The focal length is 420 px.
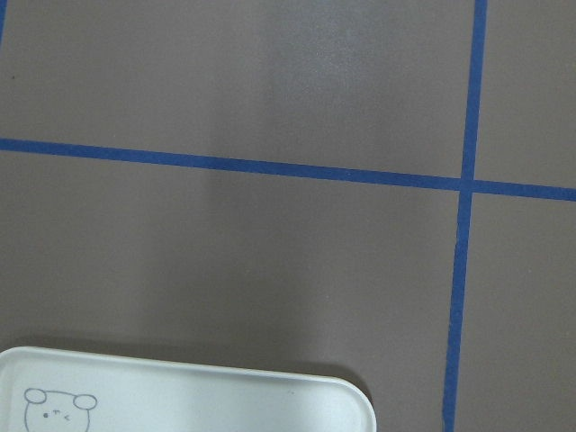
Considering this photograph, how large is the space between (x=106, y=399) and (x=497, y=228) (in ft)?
1.115

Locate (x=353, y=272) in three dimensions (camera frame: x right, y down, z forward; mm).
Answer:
(52, 46, 332)

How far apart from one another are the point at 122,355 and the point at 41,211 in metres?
0.137

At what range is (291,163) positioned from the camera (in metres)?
0.338

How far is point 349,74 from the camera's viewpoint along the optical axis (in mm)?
339

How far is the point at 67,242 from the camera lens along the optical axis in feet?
1.124

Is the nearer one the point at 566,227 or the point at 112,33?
the point at 566,227

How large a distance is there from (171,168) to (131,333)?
5.43 inches

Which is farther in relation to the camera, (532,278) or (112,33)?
(112,33)

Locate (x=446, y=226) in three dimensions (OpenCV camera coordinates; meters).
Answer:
(0.126, 0.009, 0.331)

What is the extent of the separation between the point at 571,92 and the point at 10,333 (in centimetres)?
49.6

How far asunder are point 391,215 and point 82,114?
0.269m

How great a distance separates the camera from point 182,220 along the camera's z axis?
34.0cm

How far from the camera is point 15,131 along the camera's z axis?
0.349 meters

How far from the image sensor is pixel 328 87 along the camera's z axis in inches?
13.37

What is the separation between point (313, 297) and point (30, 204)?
0.247 meters

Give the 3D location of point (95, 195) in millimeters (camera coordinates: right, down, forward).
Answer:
(-159, -16, 343)

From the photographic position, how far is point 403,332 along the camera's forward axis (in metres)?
0.328

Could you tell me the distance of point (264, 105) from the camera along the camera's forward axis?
341mm

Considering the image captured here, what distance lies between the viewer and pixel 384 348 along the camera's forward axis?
328 millimetres

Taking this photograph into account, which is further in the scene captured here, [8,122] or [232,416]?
[8,122]
